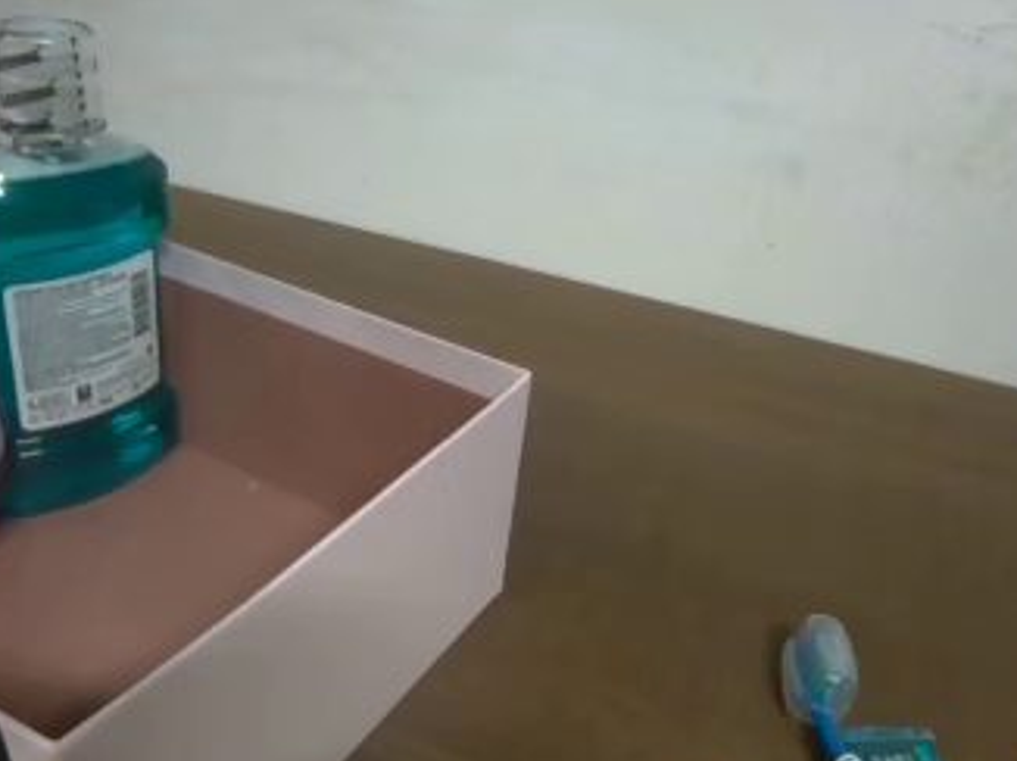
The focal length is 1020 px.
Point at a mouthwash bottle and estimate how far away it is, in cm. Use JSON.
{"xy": [57, 198], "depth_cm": 32.6}
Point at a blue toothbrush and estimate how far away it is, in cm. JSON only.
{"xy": [818, 665], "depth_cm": 32.9}
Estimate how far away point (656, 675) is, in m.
0.346
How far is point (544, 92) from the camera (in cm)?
59.9
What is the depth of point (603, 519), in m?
0.423
